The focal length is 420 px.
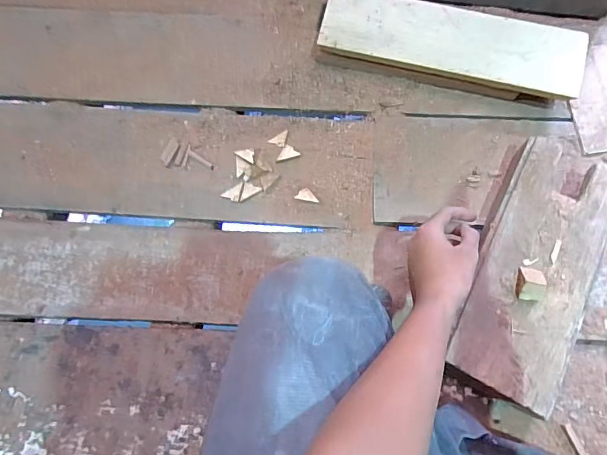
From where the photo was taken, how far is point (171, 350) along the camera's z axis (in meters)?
0.571

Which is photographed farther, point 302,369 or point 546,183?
point 546,183

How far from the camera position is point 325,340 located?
1.095 feet

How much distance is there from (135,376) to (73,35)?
587mm

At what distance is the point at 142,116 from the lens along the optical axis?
0.701 metres

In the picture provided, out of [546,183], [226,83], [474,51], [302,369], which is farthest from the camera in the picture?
[226,83]

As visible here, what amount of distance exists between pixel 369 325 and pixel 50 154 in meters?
0.591

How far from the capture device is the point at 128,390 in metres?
0.560

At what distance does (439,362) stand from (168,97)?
1.977 feet

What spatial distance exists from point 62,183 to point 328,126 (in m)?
0.420

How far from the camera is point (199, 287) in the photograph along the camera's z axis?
602 mm

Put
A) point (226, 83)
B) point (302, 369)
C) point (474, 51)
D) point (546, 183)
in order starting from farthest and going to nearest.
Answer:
point (226, 83) > point (474, 51) > point (546, 183) > point (302, 369)

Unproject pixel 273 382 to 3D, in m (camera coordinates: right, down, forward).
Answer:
(-0.022, 0.118, 0.325)

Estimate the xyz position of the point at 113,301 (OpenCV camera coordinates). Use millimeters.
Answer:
(-260, 102, 598)

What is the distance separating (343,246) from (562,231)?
0.291m

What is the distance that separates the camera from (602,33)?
706 millimetres

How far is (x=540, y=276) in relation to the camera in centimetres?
50.6

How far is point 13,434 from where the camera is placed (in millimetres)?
555

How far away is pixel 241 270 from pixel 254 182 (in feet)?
0.446

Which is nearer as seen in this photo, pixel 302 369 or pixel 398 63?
pixel 302 369

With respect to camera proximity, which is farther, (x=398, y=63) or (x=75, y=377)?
(x=398, y=63)

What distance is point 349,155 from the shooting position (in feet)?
2.153

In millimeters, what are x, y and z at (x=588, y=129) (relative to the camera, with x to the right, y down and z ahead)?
(456, -157, 648)
